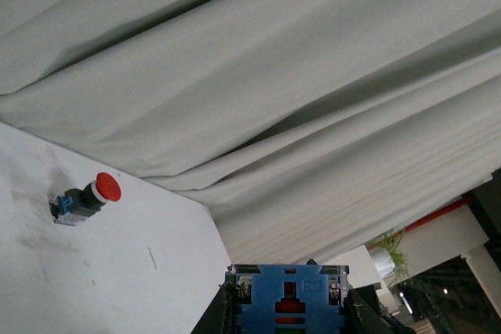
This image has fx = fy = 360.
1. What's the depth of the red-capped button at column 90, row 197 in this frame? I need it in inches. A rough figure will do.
17
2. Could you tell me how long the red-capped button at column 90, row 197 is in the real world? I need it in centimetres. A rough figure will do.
9
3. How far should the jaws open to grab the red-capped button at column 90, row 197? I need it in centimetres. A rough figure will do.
3
